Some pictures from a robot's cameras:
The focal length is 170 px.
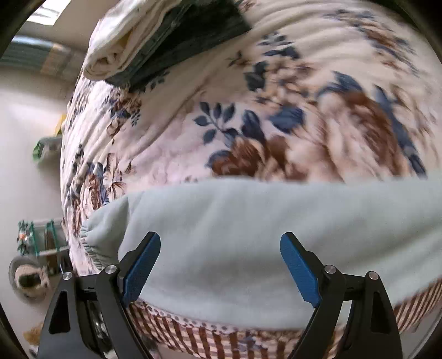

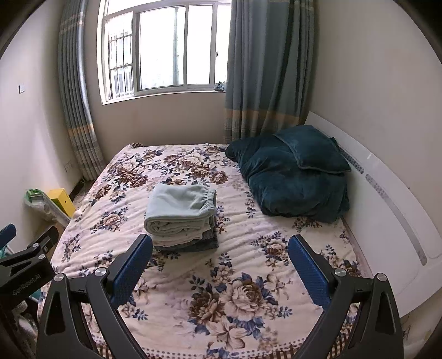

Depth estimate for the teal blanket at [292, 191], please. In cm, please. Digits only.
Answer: 89.7
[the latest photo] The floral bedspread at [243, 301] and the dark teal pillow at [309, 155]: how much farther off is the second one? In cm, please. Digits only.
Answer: 35.2
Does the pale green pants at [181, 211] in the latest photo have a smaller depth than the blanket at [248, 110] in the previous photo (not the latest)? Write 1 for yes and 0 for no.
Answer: 0
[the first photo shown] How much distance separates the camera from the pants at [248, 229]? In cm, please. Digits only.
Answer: 16.3
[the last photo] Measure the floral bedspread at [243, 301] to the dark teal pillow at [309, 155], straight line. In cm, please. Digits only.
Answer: 87.9
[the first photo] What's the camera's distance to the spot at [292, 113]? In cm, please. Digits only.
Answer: 17.8
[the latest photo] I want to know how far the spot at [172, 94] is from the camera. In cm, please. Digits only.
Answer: 158.6
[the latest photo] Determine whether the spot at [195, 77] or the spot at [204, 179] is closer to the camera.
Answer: spot at [204, 179]
